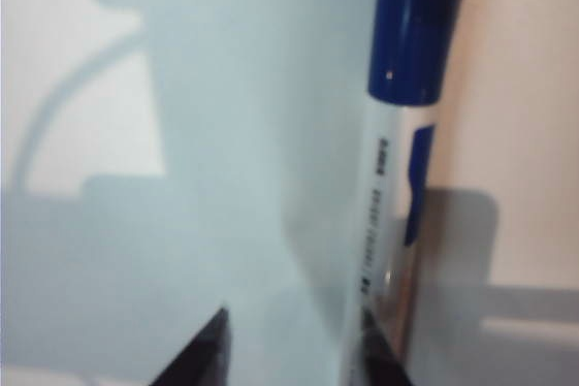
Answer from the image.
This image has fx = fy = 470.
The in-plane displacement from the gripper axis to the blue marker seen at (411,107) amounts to 23 mm to the right and 40 mm up.
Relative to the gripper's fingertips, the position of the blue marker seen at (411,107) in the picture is higher.
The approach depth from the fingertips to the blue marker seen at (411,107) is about 18 mm.
